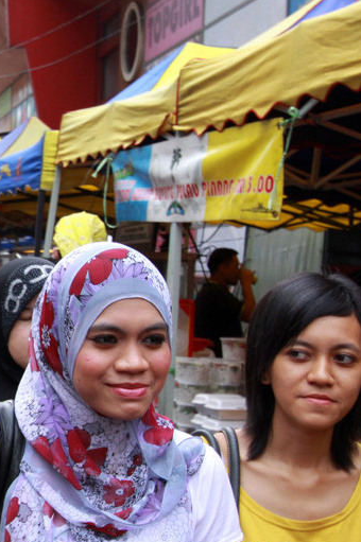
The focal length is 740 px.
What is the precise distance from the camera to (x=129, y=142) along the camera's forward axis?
5.45 metres

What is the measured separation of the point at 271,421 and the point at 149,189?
361 cm

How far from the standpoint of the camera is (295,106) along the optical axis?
393 cm

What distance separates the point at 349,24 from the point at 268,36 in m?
1.62

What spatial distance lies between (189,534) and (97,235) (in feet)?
9.48

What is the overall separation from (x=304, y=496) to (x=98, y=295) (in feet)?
2.58

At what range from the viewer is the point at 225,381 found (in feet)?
15.6

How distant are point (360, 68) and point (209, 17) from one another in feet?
31.1

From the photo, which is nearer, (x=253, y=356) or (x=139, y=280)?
(x=139, y=280)

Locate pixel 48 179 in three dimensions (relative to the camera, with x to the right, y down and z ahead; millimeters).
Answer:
(-1271, -875, 7216)

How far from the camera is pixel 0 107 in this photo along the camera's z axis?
1084 inches

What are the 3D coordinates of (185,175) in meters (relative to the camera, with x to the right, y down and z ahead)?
(0.03, -0.62, 4.90)

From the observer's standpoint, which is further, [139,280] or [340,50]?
[340,50]

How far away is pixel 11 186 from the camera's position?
804 cm

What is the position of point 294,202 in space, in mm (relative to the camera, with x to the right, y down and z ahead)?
(1225, -739, 8008)

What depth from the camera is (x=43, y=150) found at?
7.24 meters

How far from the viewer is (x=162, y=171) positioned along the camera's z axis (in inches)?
203

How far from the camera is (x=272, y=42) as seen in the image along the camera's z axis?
13.0ft

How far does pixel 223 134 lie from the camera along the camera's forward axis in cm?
455

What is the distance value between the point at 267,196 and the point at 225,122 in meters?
0.58

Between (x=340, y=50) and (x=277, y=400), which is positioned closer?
(x=277, y=400)

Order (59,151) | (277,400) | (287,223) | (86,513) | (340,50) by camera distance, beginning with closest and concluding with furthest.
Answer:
1. (86,513)
2. (277,400)
3. (340,50)
4. (59,151)
5. (287,223)

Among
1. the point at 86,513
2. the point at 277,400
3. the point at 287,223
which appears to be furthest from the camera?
the point at 287,223
